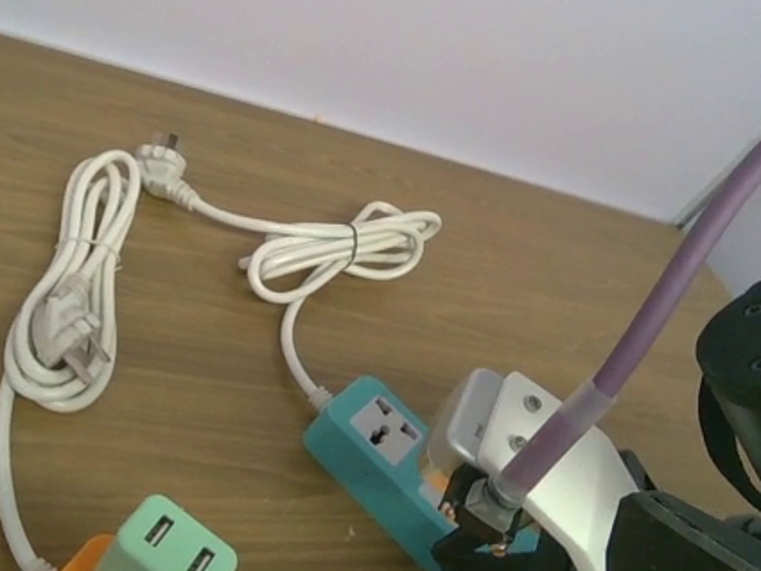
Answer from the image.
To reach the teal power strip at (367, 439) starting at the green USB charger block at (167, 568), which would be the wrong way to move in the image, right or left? left
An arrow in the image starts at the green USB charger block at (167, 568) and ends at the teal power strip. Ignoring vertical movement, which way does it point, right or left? right
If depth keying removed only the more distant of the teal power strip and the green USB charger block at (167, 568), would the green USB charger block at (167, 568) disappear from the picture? no
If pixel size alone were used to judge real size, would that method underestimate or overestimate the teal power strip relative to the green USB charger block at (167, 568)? underestimate
